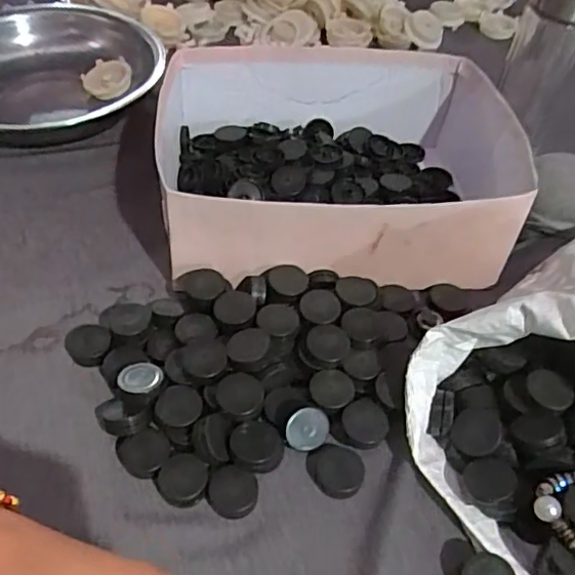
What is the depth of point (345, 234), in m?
0.506
